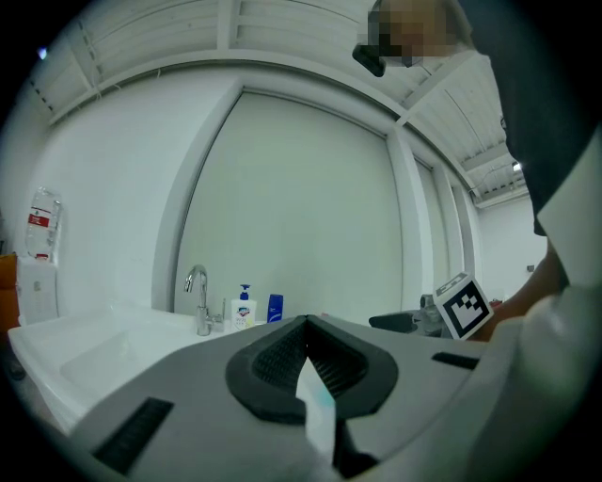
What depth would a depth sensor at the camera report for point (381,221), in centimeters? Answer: Maybe 99.5 centimetres.
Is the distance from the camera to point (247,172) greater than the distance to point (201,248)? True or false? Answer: true
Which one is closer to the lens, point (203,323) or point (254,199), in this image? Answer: Point (203,323), it seems.
